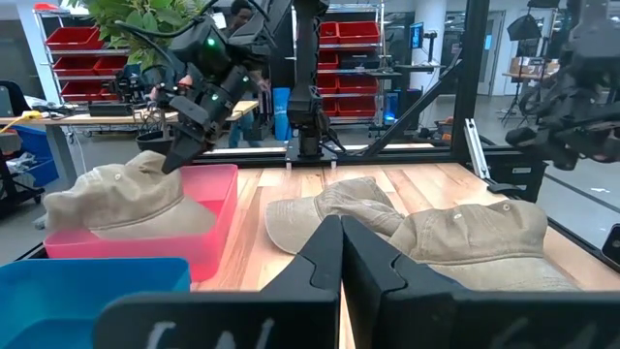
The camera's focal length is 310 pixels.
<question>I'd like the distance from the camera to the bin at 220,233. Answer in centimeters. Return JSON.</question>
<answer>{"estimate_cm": 39.3}</answer>
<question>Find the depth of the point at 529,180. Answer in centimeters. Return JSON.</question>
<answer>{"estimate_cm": 78.1}</answer>
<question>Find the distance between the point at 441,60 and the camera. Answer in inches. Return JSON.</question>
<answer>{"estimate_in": 174.4}</answer>
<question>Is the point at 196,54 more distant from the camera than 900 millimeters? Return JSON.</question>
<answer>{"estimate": false}</answer>
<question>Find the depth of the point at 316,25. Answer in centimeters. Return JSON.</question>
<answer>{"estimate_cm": 67.0}</answer>
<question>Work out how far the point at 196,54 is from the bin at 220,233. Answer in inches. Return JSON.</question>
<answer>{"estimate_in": 10.3}</answer>
